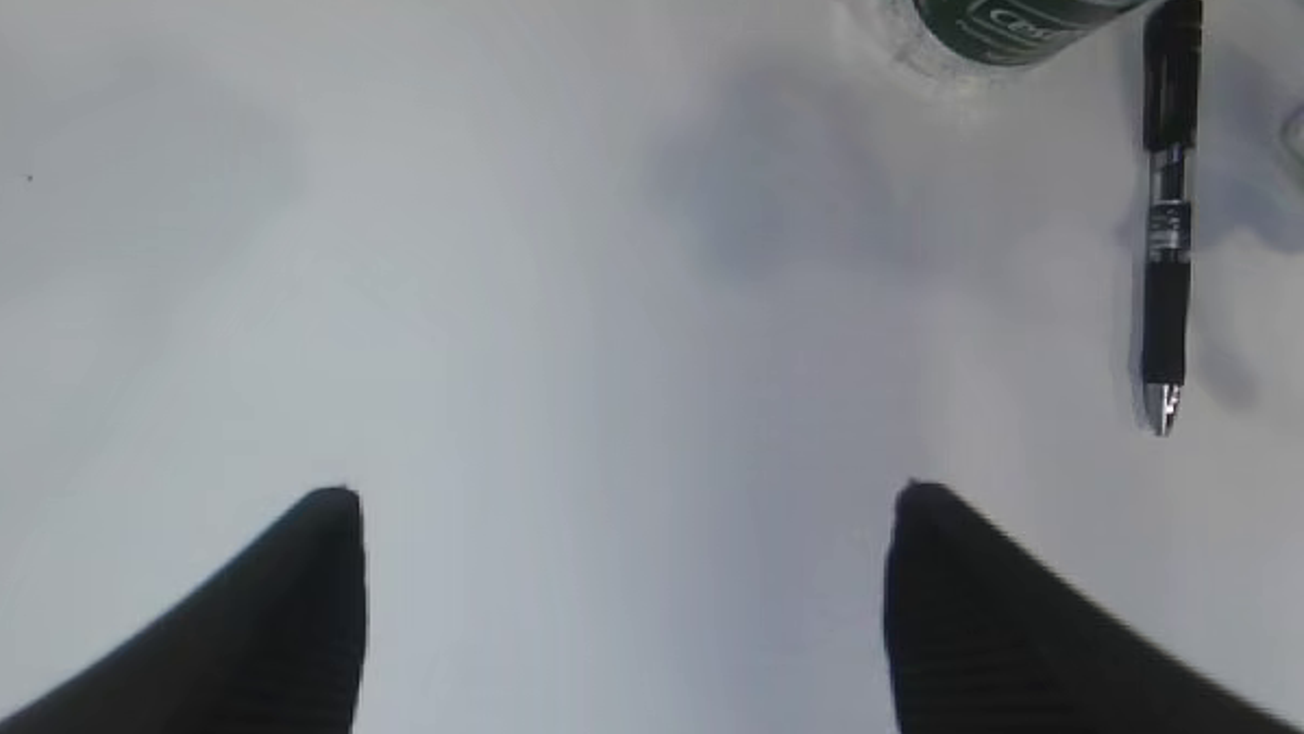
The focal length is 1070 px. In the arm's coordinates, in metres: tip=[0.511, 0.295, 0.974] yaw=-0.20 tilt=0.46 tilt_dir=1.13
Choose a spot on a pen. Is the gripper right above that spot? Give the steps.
Pen: at (1176, 27)
Spot straight below the gripper: (538, 441)
Offset right in the image ≈ 0.199 m
Offset up in the image ≈ 0.131 m
Image right, in the arm's axes = (cos(yaw), sin(yaw)) = (cos(-0.20), sin(-0.20)) = (0.980, -0.199)
Image up, in the arm's axes = (-sin(yaw), cos(yaw)) = (0.199, 0.980)
Move = offset right * image right + offset up * image up = 0.199 * (0.980, -0.199) + 0.131 * (0.199, 0.980) = (0.221, 0.089) m
Target = tip + move = (0.511, 0.295) + (0.221, 0.089) = (0.732, 0.384) m
Length of the move = sqrt(0.221^2 + 0.089^2) = 0.238 m
Lined up (within 0.02 m)? 0.238 >= 0.02, so no
